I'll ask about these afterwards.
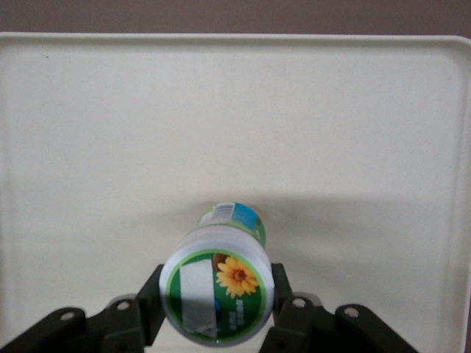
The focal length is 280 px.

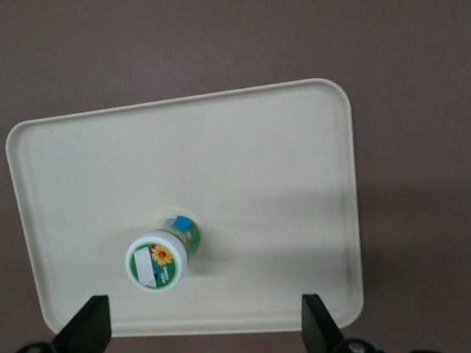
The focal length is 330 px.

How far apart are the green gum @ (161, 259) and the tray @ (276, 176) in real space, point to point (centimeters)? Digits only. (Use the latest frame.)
14.6

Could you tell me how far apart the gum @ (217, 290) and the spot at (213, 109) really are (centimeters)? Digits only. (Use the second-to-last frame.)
13.8

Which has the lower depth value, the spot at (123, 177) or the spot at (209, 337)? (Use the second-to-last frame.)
spot at (209, 337)

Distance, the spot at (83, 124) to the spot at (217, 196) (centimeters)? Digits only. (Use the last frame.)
17.2

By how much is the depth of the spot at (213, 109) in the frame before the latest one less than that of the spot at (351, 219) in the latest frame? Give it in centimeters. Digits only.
13.0

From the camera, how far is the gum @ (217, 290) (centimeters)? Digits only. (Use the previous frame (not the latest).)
12.9

